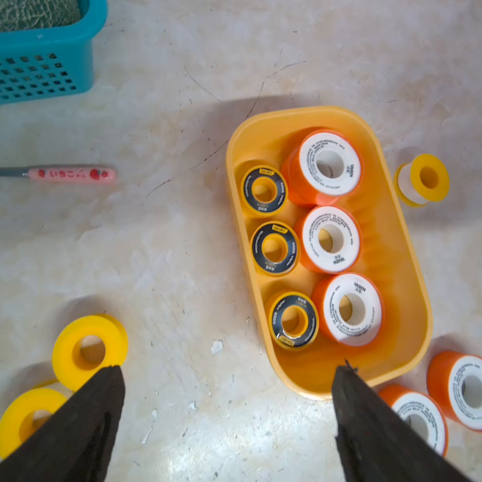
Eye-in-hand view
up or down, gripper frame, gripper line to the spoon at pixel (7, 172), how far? up: 17 mm
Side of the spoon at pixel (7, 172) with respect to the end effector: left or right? left
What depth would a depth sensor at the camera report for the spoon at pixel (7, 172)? about 263 mm
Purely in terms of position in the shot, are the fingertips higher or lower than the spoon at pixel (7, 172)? lower
